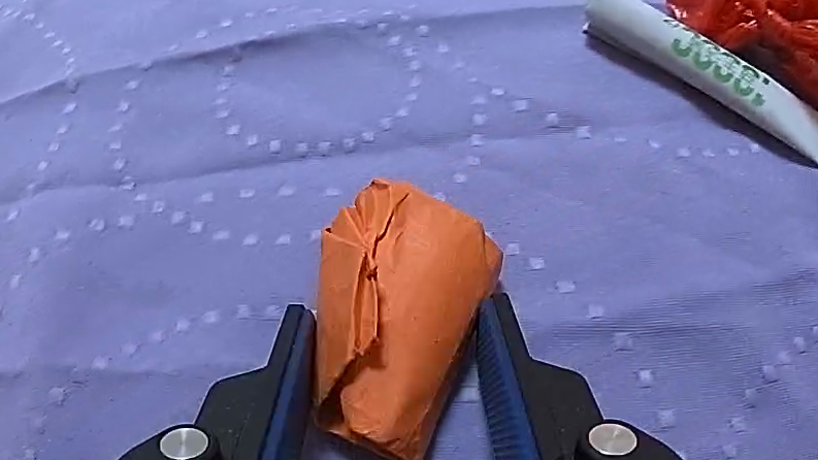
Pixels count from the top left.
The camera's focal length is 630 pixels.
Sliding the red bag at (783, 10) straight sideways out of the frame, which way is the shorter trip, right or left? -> right
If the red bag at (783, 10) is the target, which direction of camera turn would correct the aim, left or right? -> right
